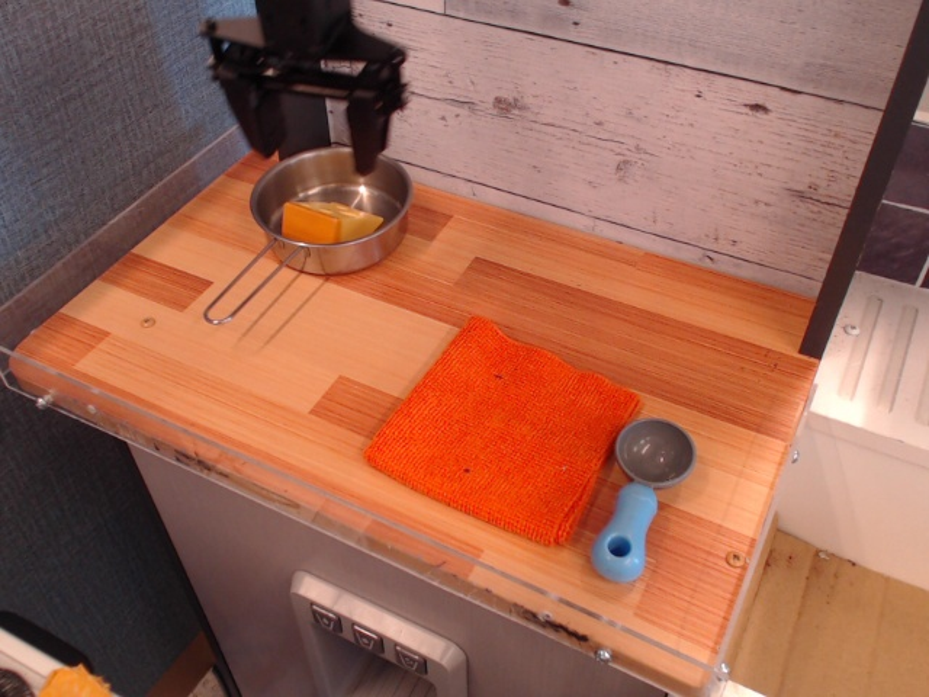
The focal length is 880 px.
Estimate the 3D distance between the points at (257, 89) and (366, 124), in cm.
6.3
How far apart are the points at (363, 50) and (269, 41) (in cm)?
4.4
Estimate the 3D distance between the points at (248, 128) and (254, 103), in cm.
1.3
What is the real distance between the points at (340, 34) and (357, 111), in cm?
3.7
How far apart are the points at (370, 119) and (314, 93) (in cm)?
3.4
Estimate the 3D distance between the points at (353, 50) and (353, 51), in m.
0.001
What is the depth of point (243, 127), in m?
0.45
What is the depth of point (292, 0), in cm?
38.9
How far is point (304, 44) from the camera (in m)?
0.40
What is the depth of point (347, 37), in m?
0.42
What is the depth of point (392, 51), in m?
0.41
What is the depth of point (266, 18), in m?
0.40
